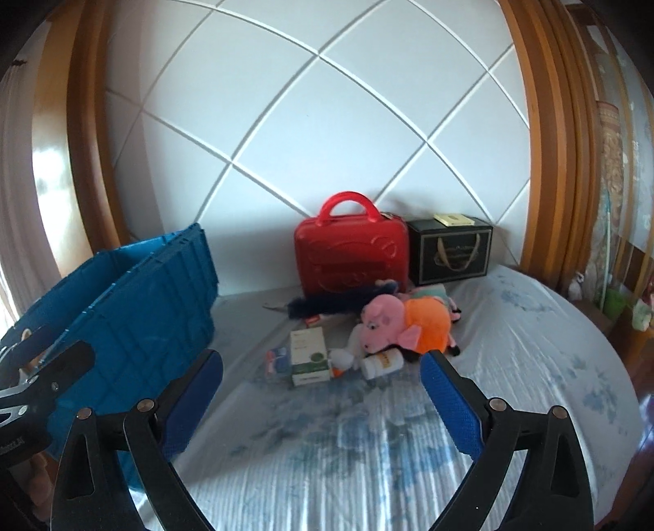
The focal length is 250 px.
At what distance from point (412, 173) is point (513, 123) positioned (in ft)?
1.613

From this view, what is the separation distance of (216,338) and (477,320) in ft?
2.264

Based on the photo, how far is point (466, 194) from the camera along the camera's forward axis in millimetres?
725

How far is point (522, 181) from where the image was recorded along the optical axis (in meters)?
0.695

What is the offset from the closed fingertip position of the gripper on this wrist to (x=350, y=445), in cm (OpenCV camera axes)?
(4.2, 24.2, 21.3)

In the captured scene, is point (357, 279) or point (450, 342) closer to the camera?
point (450, 342)

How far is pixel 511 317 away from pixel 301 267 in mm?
592

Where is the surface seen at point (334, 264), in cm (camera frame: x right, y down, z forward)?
(2.8, -2.8, 62.7)

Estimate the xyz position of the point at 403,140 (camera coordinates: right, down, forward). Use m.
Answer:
(0.238, -0.400, 0.645)

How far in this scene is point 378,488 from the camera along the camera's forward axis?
0.265 meters

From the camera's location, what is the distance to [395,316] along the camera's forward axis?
0.461 metres

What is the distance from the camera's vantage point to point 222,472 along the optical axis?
299 mm

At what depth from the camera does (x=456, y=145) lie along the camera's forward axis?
64.6 centimetres

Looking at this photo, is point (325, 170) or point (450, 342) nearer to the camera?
point (450, 342)

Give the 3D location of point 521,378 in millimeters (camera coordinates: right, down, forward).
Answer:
(413, 215, 369)

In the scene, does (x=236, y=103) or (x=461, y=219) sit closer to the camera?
(x=236, y=103)

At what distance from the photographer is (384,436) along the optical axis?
346 mm

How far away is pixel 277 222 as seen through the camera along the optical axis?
74.3cm

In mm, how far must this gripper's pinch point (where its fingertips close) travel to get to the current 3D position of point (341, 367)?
369

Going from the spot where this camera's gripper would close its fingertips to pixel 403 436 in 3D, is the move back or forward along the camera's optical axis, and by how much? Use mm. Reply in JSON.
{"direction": "forward", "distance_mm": 212}

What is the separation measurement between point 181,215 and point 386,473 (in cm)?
85.7

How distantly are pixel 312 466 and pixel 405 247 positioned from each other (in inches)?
20.43

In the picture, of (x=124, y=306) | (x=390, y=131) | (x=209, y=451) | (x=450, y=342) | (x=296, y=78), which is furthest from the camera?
(x=390, y=131)

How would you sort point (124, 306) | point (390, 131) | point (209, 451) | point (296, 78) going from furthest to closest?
point (390, 131) → point (296, 78) → point (209, 451) → point (124, 306)

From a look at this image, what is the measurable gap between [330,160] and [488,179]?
0.558 m

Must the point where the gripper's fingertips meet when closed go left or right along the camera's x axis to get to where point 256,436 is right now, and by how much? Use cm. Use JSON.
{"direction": "left", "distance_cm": 12.0}

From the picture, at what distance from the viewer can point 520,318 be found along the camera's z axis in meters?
0.520
